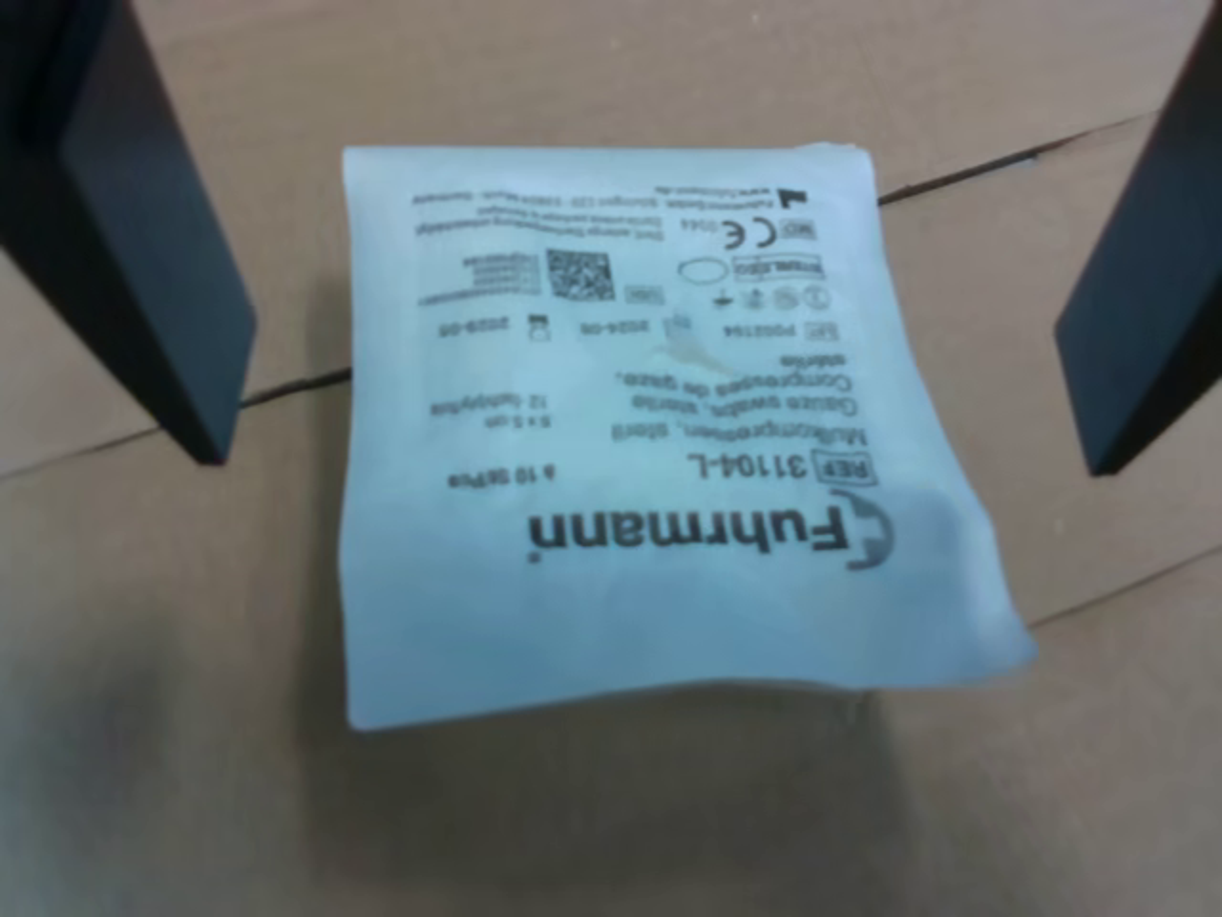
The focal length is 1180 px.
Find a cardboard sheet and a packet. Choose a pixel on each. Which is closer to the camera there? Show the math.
Cardboard sheet: at (948, 86), depth ≈ 21.2 cm
Packet: at (652, 459), depth ≈ 13.4 cm
Depths: 13.4 < 21.2
Closer to the camera: packet
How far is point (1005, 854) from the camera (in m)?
0.144
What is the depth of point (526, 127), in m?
0.199
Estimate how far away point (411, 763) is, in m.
0.144
